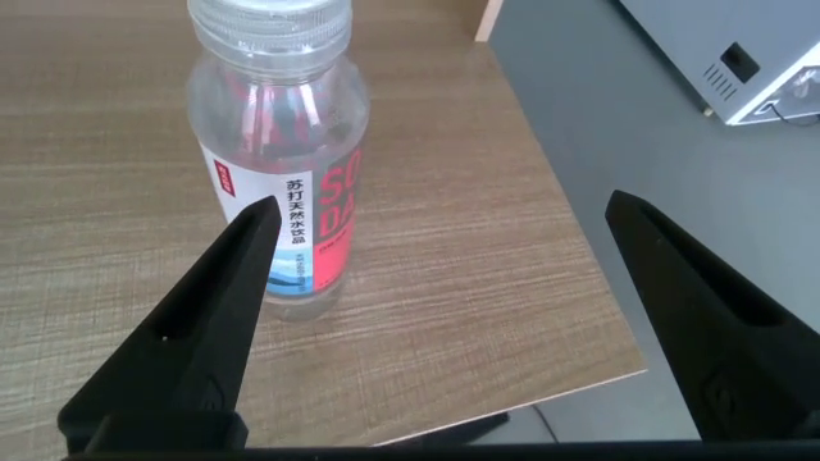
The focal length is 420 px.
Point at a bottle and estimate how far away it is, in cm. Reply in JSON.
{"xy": [277, 167], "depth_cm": 12.3}
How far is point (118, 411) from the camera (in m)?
0.060
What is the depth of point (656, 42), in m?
1.829
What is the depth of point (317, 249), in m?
0.176
